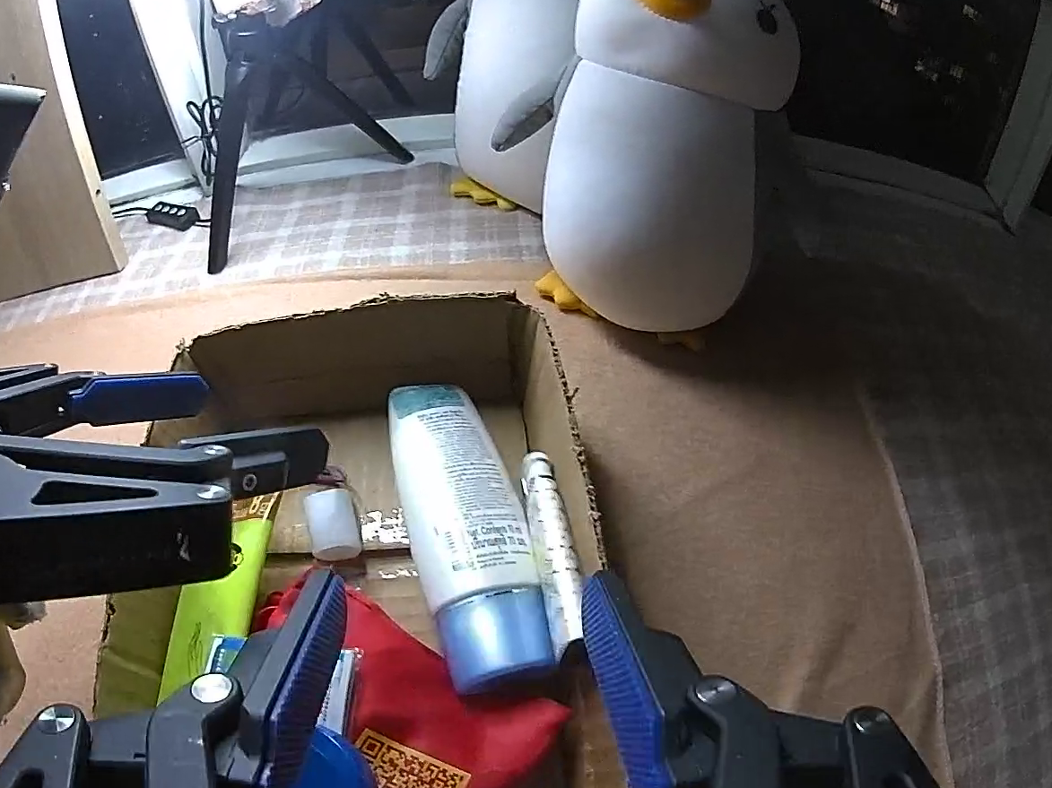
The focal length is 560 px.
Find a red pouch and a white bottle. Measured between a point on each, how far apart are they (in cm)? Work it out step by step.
Red pouch: pixel (441, 754), depth ≈ 14.6 cm
White bottle: pixel (466, 523), depth ≈ 20.2 cm
Difference in the image plane ≈ 6.3 cm
Depth difference = 20.2 - 14.6 = 5.6 cm
Straight-line distance = √(difference in the image plane² + depth difference²) = √(6.3² + 5.6²) = 8.4 cm
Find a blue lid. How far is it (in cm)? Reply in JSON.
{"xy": [496, 633], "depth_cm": 17.6}
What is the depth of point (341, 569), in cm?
23.0
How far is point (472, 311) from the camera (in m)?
0.238
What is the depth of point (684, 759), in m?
0.067
